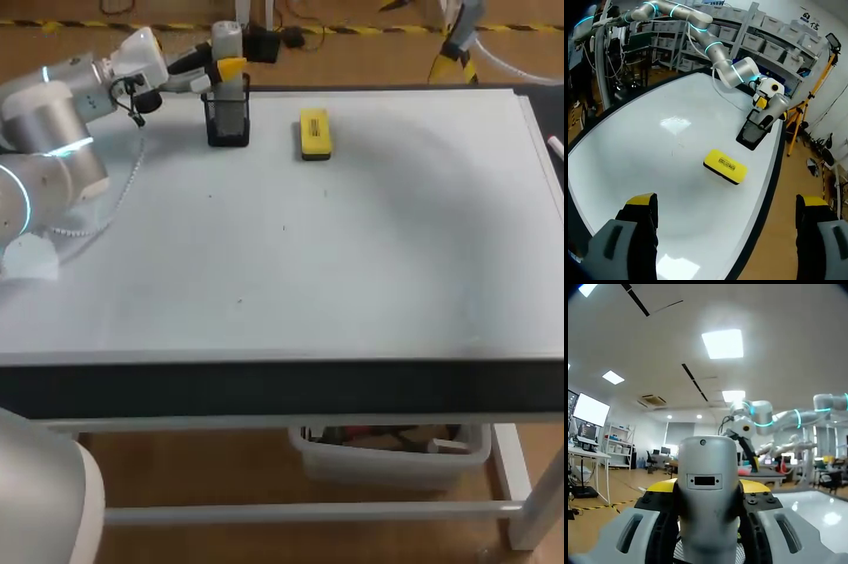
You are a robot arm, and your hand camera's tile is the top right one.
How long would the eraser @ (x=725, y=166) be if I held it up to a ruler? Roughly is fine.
approx. 109 mm

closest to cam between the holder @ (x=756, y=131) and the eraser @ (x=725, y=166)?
the eraser

